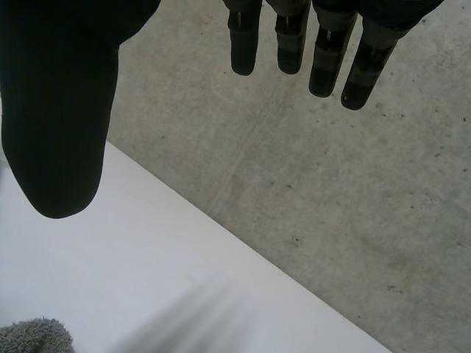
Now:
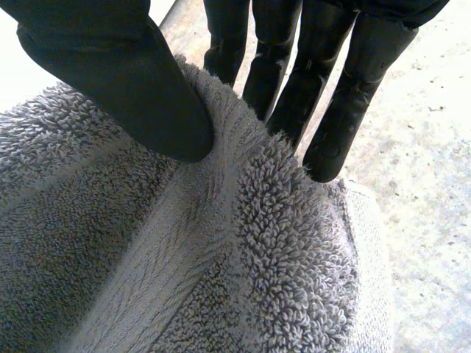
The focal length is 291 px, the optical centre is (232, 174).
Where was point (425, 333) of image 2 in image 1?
[417, 241]
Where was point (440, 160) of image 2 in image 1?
[424, 75]
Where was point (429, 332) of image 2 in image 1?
[420, 239]
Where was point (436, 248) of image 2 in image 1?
[423, 162]
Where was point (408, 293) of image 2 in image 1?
[400, 208]
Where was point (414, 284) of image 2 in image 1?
[405, 198]
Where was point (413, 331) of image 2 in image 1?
[406, 241]
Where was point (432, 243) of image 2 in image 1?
[419, 157]
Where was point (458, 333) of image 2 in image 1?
[446, 235]
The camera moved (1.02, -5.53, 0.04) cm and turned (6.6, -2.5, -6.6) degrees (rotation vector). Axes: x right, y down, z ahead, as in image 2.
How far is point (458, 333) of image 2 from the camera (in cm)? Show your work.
Match in image 1: (446, 235)
Lens distortion: small
With the camera's turn undone = (446, 235) rotated by (-6.6, 2.5, 6.6) degrees = (464, 301)
Shift in y = 301 - 333 = -32 px
Pixels from centre = 301 - 174 = 127 px
Depth = (focal length * move down - pixels from centre * move ahead) / shift = (291 * (-5.53) - 127 * 0.04) / (-32) = (-1609.23 - 5.08) / (-32) = -1614.31 / (-32) = 50.4 cm
